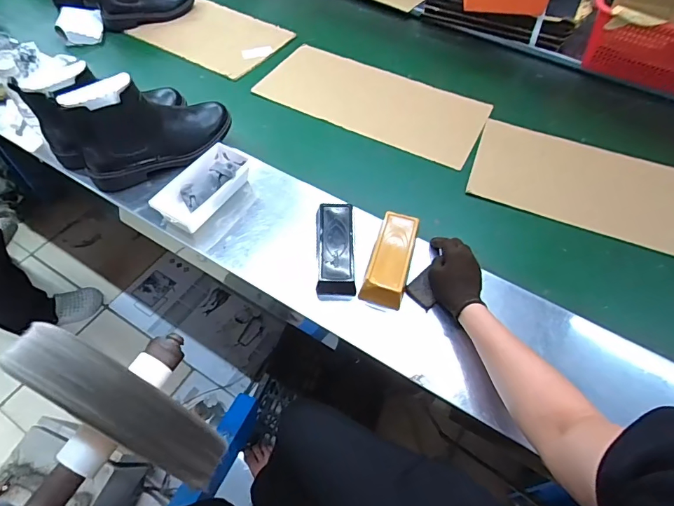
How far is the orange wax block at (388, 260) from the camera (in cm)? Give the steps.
Opposite edges: (402, 214), (377, 305)
True span ≈ 15.0 cm
Span in the image = √((402 - 377)² + (305 - 214)²) = 94 px
Focal length ≈ 420 px
Distance from the camera = focal length × true span / span in the image = 420 × 15.0 / 94 = 67.0 cm
